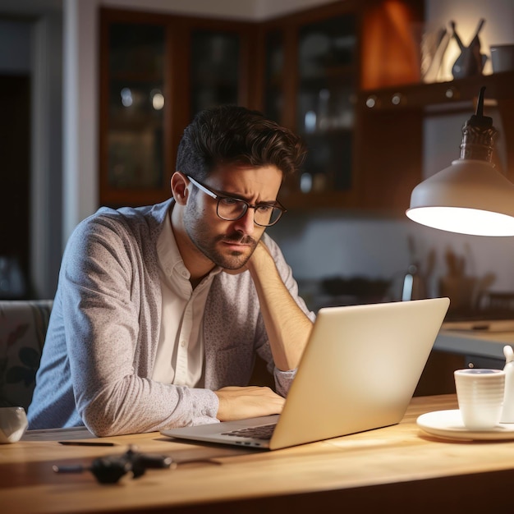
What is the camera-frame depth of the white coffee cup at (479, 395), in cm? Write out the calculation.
Opposite edges: (479, 368), (479, 429)
Real size parallel to the image plane: about 9.1 cm
Size in pixels = 429 - 368 = 61 px
Focal length: about 1370 px
Depth = focal length * real size / size in pixels = 1370 * 9.1 / 61 = 204.4 cm
